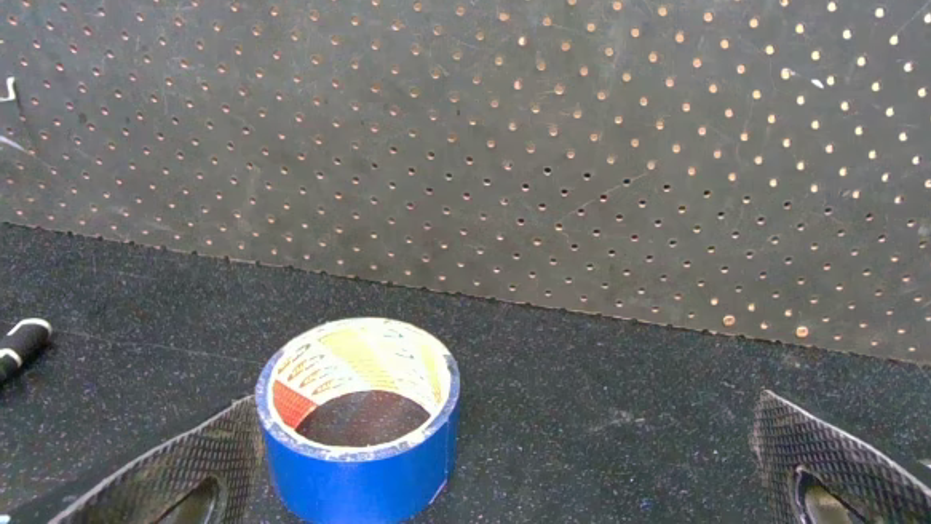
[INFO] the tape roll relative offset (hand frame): left 2.2 inches, down 4.6 inches and forward 2.7 inches
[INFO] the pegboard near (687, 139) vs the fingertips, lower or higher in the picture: higher
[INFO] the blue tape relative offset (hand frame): left 2.7 inches, down 4.5 inches and forward 2.6 inches
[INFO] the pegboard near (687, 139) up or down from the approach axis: down
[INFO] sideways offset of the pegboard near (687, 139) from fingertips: right 4.1 inches
